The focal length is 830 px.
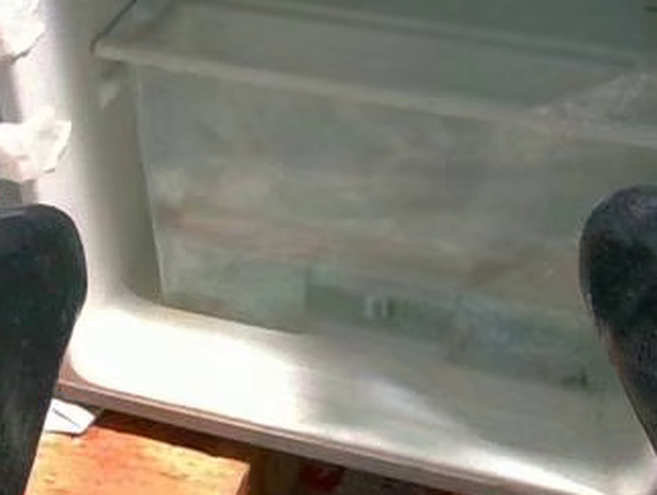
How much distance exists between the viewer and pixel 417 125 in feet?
1.621

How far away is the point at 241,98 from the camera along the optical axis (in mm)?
504

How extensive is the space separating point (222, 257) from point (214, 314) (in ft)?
0.200

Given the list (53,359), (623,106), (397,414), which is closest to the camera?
(53,359)

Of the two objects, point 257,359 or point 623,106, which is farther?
point 257,359

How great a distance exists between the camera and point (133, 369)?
0.603 metres

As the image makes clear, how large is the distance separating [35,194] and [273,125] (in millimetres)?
149

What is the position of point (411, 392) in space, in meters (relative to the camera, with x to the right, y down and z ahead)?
(0.060, 0.103, 0.609)

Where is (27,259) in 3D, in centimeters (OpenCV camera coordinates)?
(-3.0, 0.1, 8.2)

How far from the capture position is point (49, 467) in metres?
0.598

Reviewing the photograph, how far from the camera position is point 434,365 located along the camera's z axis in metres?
0.626

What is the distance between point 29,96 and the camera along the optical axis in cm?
44.2

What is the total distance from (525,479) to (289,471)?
30.2 centimetres

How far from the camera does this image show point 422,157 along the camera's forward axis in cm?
51.0

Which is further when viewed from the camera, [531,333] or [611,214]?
[531,333]

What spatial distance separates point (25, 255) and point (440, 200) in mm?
460

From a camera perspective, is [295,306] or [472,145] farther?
[295,306]

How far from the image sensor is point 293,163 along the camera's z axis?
20.94 inches

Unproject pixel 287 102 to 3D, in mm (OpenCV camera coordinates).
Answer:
(-25, -89, 500)

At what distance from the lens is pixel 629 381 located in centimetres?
9.6

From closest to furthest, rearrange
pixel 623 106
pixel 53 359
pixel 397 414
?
pixel 53 359 < pixel 623 106 < pixel 397 414

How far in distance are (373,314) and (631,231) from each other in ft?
1.720

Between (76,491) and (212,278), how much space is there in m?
0.178
